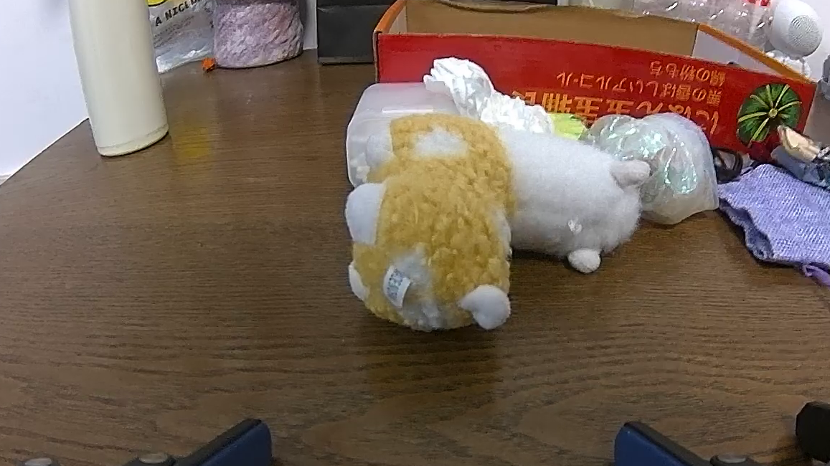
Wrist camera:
> the yellow-and-white plush toy at [427, 224] how wide
Tell me briefly.
That'd be about 56 millimeters.
> the depth at the white flask at [108, 10]? Tell me briefly.
I'd estimate 283 millimeters.
> what's the real distance the yellow-and-white plush toy at [427, 224] to the cardboard box at [582, 62]
Tell me briefly.
Straight line: 220 millimeters.
